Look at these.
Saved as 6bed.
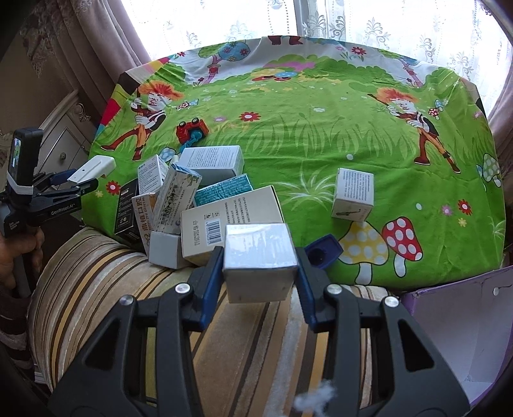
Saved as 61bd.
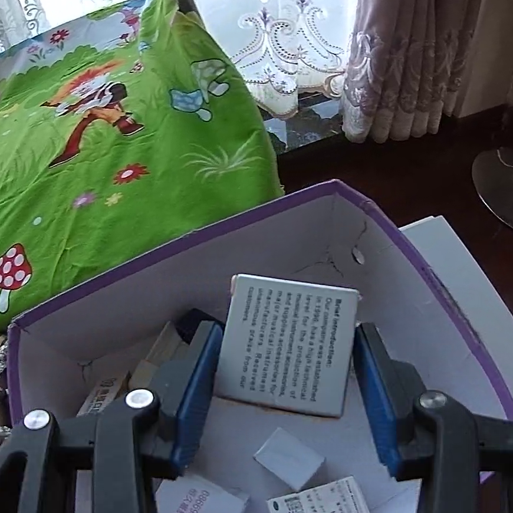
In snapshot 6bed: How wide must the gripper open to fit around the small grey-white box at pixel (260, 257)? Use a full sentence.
The span of the small grey-white box at pixel (260, 257) from edge to edge is 3.9 cm.
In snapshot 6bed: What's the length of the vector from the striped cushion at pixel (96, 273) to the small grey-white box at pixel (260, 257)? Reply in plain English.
Straight-line distance, the striped cushion at pixel (96, 273) to the small grey-white box at pixel (260, 257): 19.4 cm.
